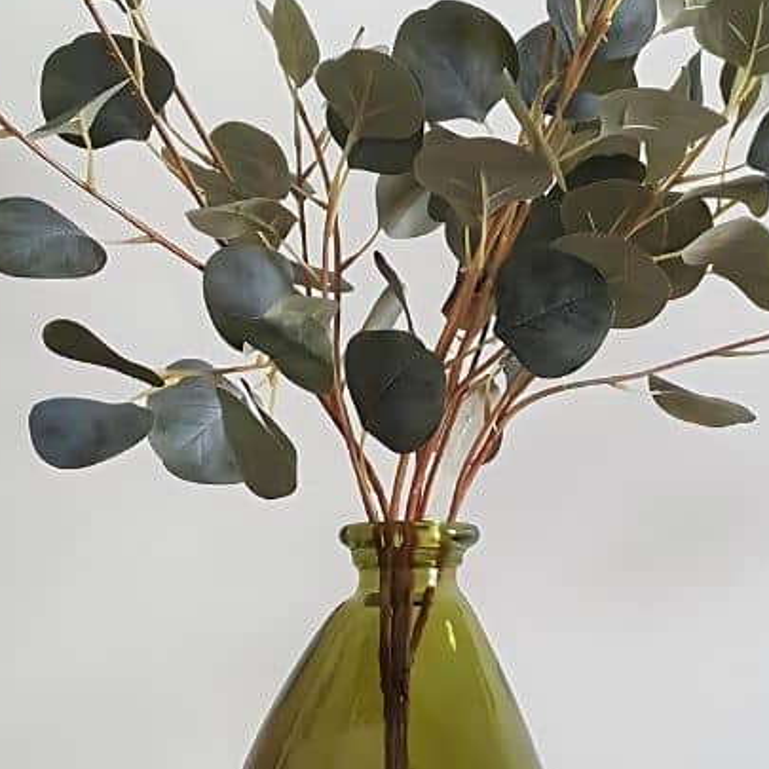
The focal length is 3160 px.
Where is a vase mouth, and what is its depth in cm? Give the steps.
Location: (411, 542)
Opposite edges: (340, 543), (479, 538)
Apparent size = √((479 − 340)² + (543 − 538)²) = 139 px
Physical size ≈ 5.7 cm
Depth = focal length × physical size / apparent size = 3160 × 5.7 / 139 = 129.6 cm
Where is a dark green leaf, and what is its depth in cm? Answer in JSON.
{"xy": [33, 240], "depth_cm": 126.6}
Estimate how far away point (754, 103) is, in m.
1.27
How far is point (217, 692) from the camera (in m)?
1.49
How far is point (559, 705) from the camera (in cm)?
149.2
